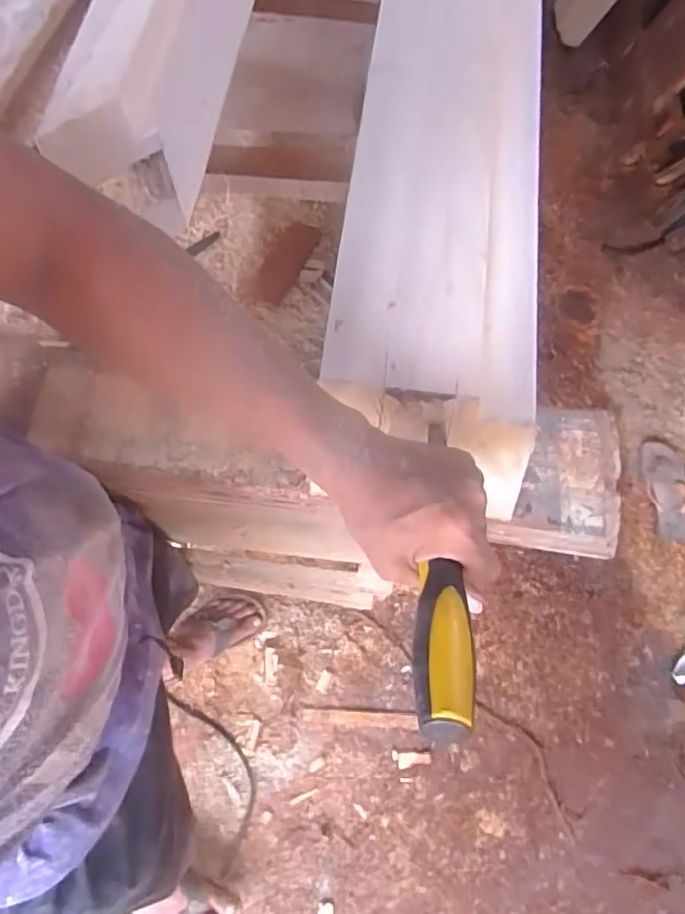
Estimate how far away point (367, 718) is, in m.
1.16
